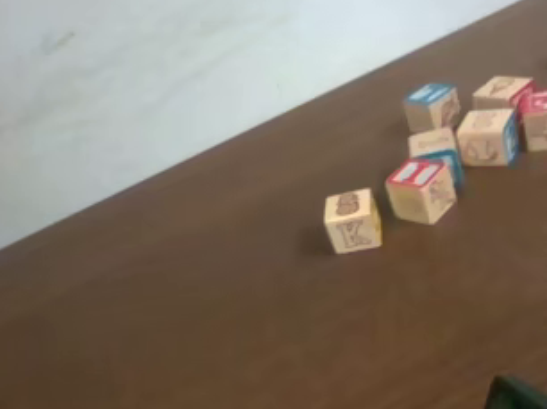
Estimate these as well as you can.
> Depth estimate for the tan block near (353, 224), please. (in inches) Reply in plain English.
The scene depth at the tan block near (353, 224) is 14.9 inches.
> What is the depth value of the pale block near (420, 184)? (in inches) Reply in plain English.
The image puts the pale block near (420, 184) at a depth of 14.6 inches.
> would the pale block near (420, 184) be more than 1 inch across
Yes.
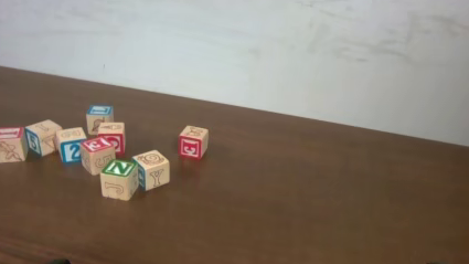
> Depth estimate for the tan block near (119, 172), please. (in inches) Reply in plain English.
The scene depth at the tan block near (119, 172) is 14.6 inches.
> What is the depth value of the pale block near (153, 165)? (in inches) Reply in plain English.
The image puts the pale block near (153, 165) at a depth of 15.4 inches.
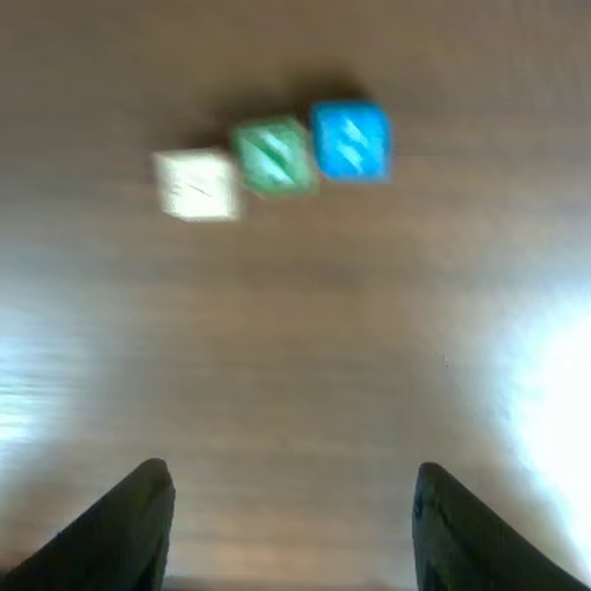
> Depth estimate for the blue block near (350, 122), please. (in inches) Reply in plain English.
The scene depth at the blue block near (350, 122) is 9.8 inches.
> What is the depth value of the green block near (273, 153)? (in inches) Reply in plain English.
The image puts the green block near (273, 153) at a depth of 10.2 inches.
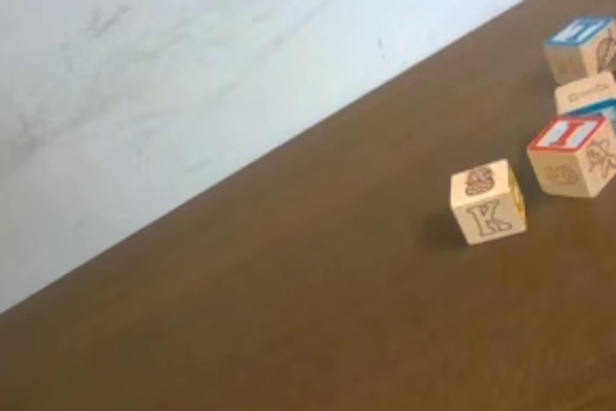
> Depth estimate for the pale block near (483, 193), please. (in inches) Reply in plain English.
The scene depth at the pale block near (483, 193) is 14.0 inches.
